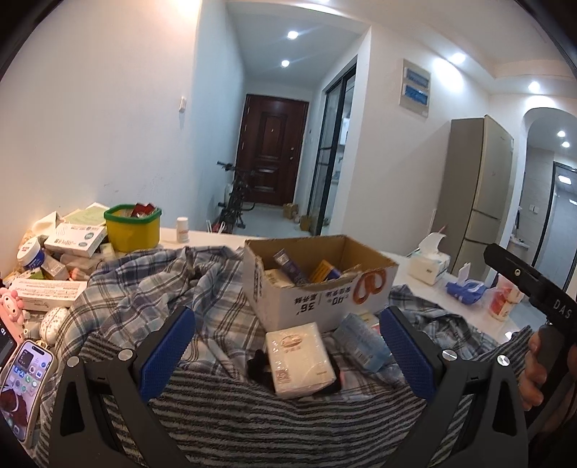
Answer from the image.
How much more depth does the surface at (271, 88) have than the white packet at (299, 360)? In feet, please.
10.6 feet
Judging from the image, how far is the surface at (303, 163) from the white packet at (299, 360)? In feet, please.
13.0 feet
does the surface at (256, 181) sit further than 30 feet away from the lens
No
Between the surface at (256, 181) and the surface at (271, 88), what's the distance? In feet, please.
6.2 feet
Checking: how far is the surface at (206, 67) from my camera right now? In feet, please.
4.1 feet
